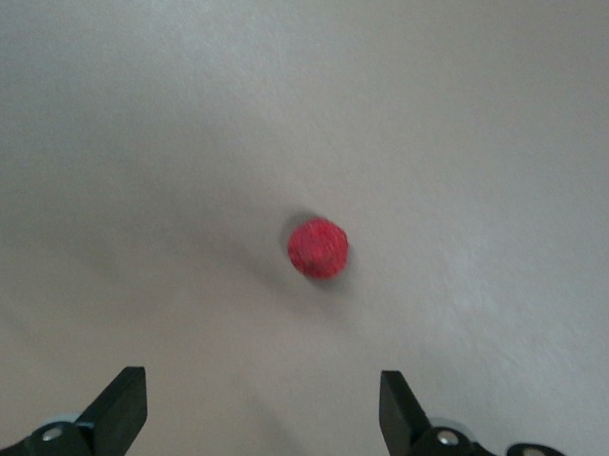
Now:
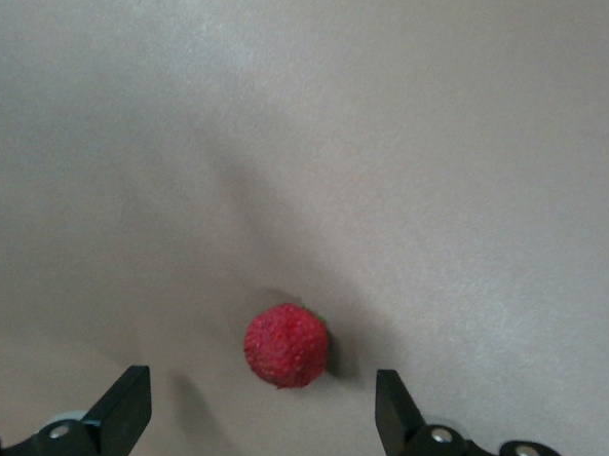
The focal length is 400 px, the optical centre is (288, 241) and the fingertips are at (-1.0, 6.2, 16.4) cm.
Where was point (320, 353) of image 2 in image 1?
[343, 251]
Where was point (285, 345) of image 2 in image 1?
[319, 241]
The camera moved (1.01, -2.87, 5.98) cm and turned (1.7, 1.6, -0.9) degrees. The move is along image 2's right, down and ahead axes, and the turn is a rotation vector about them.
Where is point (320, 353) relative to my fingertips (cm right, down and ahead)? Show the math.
In image 1: (343, 251)
Lens distortion: small
Without the rotation = (343, 251) rotated by (-1.7, -1.6, 0.9) degrees = (331, 264)
Parallax in y = 264 - 353 = -89 px
Pixels from centre = 264 - 241 = 23 px
Depth = (focal length * move down - pixels from centre * move ahead) / parallax = (400 * (-2.87) - 23 * 5.98) / (-89) = (-1148 - 137.54) / (-89) = -1285.54 / (-89) = 14.4 cm
Right of the camera = (x - centre x) * depth / focal length = (320 - 288) * 14.4 / 400 = 1.2 cm
Down from the camera = (y - centre y) * depth / focal length = (353 - 241) * 14.4 / 400 = 4.0 cm
Offset = (right, down, depth) - fingertips = (1.2, 4.0, 14.4) - (-1.0, 6.2, 16.4) = (2.2, -2.2, -2.0) cm
Between the fingers? no
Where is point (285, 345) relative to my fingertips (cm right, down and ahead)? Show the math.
In image 1: (319, 241)
Lens distortion: small
Without the rotation = (319, 241) rotated by (-1.7, -1.6, 0.9) degrees = (308, 253)
Parallax in y = 253 - 345 = -92 px
Pixels from centre = 253 - 241 = 12 px
Depth = (focal length * move down - pixels from centre * move ahead) / parallax = (400 * (-2.87) - 12 * 5.98) / (-92) = (-1148 - 71.76) / (-92) = -1219.76 / (-92) = 13.3 cm
Right of the camera = (x - centre x) * depth / focal length = (285 - 288) * 13.3 / 400 = -0.1 cm
Down from the camera = (y - centre y) * depth / focal length = (345 - 241) * 13.3 / 400 = 3.5 cm
Offset = (right, down, depth) - fingertips = (-0.1, 3.5, 13.3) - (-1.0, 6.2, 16.4) = (0.9, -2.7, -3.1) cm
Between the fingers? no
